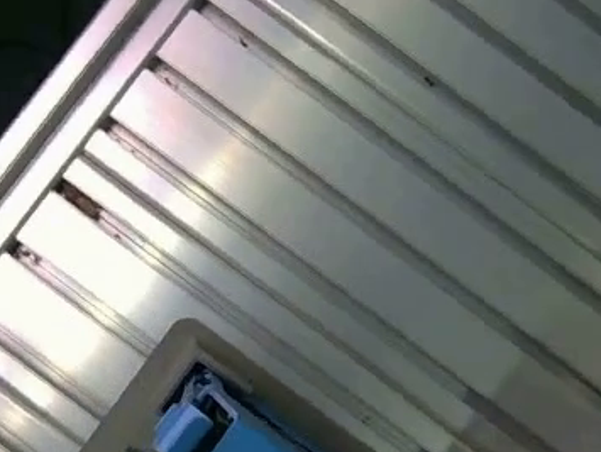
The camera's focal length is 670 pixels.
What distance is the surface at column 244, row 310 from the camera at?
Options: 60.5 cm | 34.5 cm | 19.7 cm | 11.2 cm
34.5 cm
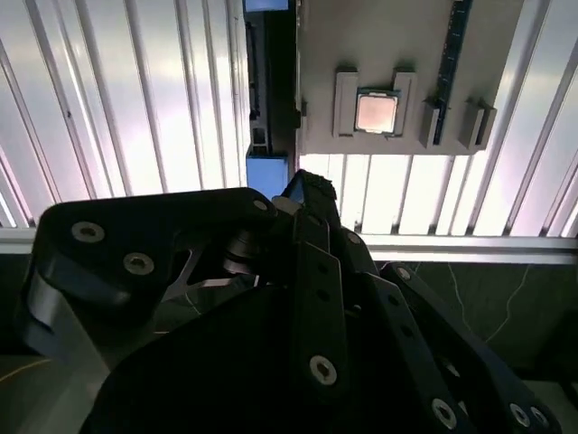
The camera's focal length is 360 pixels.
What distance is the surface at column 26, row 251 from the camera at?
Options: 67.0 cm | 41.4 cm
41.4 cm
